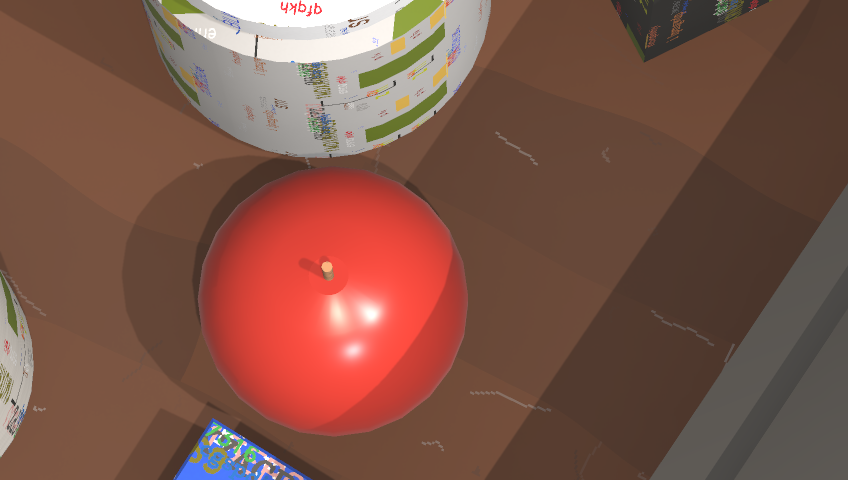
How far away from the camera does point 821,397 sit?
0.957 meters

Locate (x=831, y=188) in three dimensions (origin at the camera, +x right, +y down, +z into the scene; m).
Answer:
(0.103, -0.013, 0.971)

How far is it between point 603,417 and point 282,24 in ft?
0.513

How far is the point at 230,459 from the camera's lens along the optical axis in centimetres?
93.0

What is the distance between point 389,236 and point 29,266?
109mm

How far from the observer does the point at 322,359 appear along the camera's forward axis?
2.975 ft

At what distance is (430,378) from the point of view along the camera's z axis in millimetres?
923

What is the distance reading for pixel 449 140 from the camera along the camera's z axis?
97.5 centimetres

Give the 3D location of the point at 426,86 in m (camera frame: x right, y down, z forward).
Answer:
(0.001, -0.038, 0.938)

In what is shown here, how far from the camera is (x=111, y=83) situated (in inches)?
38.57

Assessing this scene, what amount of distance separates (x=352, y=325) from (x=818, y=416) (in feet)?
0.421

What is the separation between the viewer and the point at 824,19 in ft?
3.217

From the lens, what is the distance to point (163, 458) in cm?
95.9

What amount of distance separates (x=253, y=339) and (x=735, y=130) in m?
0.145

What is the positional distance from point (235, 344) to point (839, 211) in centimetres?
18.0

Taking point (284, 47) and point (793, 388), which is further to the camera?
point (793, 388)

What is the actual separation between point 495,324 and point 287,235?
78 millimetres

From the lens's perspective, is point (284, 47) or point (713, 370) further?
point (713, 370)

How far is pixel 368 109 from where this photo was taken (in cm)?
92.9

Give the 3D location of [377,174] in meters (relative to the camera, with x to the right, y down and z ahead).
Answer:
(-0.011, -0.016, 0.935)
